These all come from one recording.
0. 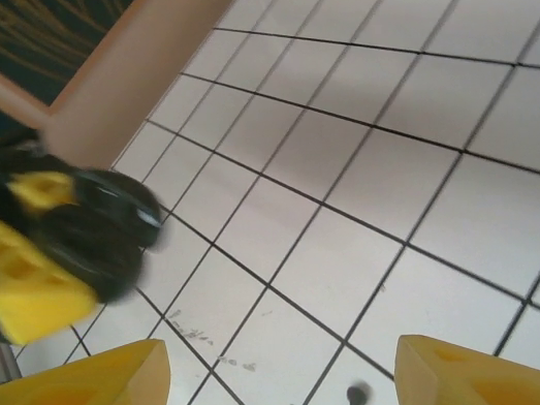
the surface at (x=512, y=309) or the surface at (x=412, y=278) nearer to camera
The surface at (x=512, y=309).
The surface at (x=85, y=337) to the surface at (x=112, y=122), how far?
Approximately 14.7 inches.
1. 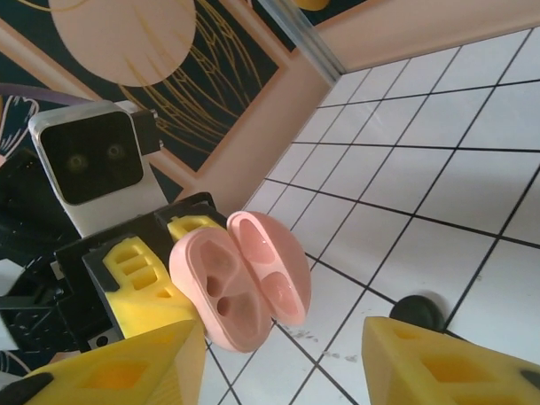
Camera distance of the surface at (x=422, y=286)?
Approximately 13.4 inches.
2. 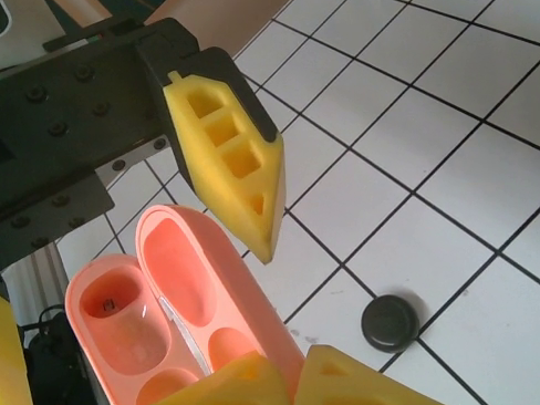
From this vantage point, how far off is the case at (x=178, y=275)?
Approximately 4.2 inches.
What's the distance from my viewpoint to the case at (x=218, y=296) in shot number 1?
Approximately 4.8 inches.
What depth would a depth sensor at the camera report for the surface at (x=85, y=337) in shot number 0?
Approximately 20.5 inches.
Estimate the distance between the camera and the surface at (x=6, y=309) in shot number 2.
Approximately 5.5 inches.
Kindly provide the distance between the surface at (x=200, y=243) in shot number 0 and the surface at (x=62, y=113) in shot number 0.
Approximately 14.4 inches.
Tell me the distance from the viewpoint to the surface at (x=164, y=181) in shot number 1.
Approximately 29.1 inches.
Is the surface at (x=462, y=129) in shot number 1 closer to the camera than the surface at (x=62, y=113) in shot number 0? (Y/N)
Y.
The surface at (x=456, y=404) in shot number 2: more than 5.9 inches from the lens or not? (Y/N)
Y.
